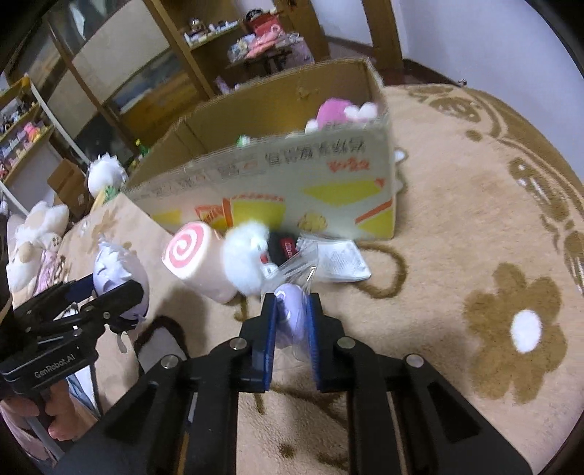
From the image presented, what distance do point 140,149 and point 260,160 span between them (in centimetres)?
133.0

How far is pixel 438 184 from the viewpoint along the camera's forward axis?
0.18 meters

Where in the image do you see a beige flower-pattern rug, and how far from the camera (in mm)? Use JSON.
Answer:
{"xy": [475, 256], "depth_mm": 138}

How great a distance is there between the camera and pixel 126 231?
0.37 metres

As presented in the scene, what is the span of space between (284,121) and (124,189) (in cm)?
19.7

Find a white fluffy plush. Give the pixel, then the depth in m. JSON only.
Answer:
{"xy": [246, 256], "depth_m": 0.163}

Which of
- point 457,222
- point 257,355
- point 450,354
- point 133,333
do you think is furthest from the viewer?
point 133,333

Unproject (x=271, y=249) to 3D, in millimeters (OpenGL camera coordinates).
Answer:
(-15, -5, -170)

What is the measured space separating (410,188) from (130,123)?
174.4cm

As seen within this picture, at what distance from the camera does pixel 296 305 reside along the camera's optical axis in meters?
0.12

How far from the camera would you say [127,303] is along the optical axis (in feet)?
0.41

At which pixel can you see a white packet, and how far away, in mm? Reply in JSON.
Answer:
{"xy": [343, 261], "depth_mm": 175}

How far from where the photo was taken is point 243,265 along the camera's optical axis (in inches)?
6.43

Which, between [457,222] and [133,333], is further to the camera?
[133,333]

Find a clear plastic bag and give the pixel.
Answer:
(292, 311)

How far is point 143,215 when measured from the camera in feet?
1.23

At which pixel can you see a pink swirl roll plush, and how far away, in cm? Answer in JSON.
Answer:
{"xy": [199, 256], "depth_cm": 16.0}

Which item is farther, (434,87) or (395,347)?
(434,87)

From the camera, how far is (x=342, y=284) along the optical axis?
0.17 meters

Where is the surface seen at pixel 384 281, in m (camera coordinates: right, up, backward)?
(0.071, -0.030, -0.160)

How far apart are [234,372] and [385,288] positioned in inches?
5.08

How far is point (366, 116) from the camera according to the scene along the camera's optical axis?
0.511 ft
